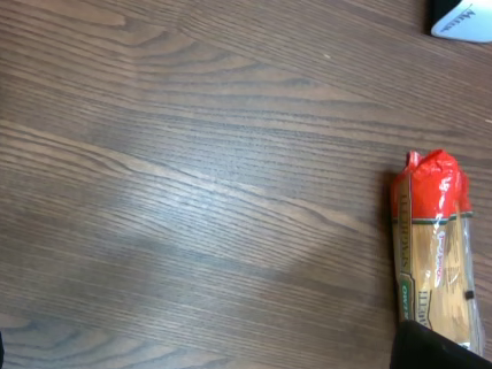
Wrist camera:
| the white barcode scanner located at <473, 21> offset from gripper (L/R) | right by 27.9 centimetres |
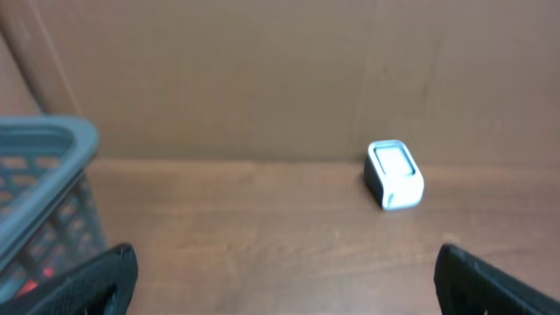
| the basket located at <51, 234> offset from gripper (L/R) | left by 17.9 centimetres |
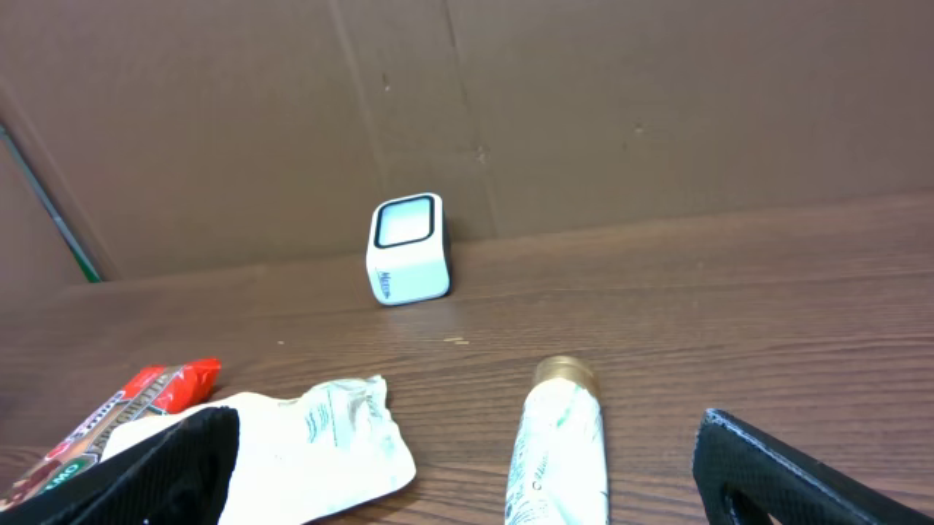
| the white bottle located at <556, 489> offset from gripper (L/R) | right by 4.7 centimetres |
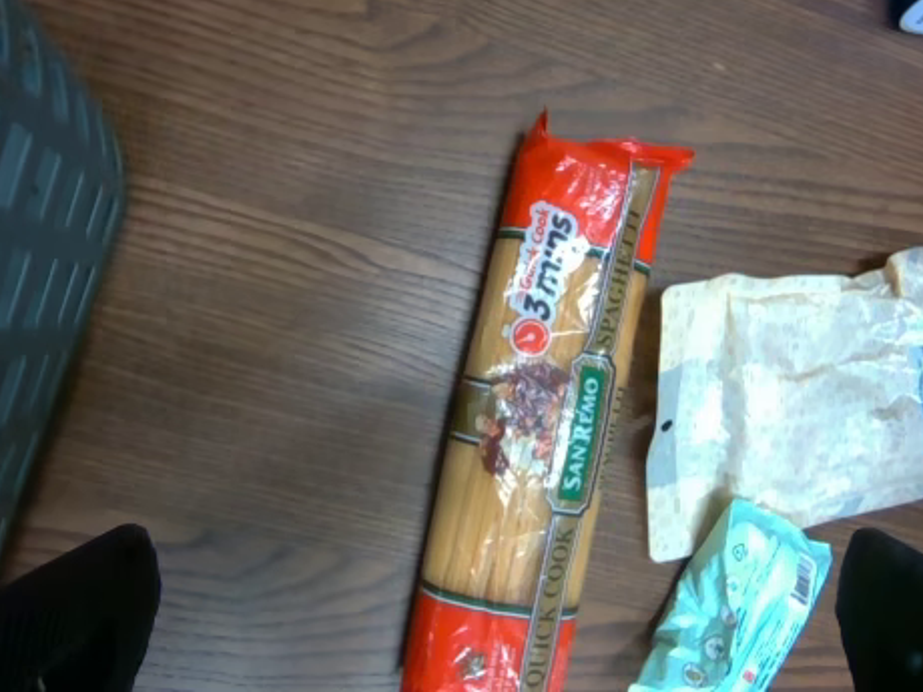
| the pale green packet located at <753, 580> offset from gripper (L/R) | right by 14.0 centimetres |
